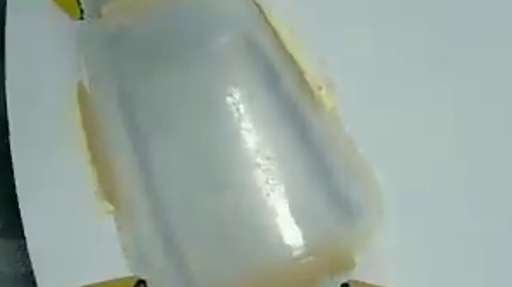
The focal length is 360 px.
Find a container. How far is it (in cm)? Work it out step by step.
Location: (217, 150)
Opposite edges: (113, 198), (319, 89)
Apparent size = sqrt((319 - 113)^2 + (198 - 89)^2) = 233 px
Real size ≈ 15.6 cm
Distance from the camera = focal length * real size / apparent size = 360 * 15.6 / 233 = 24.1 cm
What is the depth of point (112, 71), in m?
0.273
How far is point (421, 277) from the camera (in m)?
0.174
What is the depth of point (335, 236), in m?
0.195
